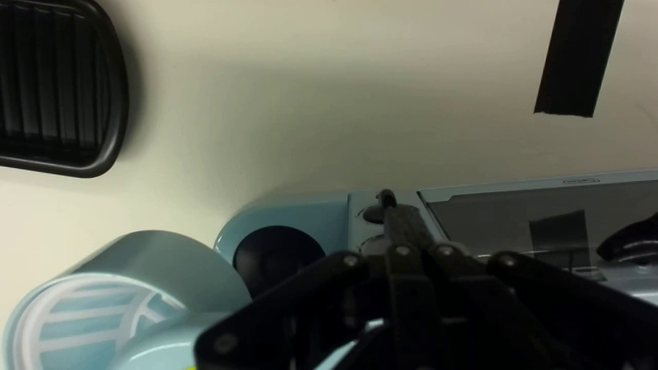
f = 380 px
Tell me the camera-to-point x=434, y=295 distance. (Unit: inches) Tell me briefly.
The distance between the lens and point x=434, y=295 is 3.8 in.
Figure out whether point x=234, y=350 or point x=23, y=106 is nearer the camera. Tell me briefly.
Weighing point x=23, y=106 against point x=234, y=350 for camera distance, the nearer is point x=234, y=350.
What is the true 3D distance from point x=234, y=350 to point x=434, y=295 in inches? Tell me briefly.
The real-world distance between point x=234, y=350 and point x=434, y=295 is approximately 2.0 in.
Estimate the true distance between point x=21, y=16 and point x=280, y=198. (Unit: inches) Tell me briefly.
As the crow flies, point x=21, y=16 to point x=280, y=198 is 10.7 in.
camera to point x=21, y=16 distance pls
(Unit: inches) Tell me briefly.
From the lens, point x=21, y=16 is about 12.8 in away.
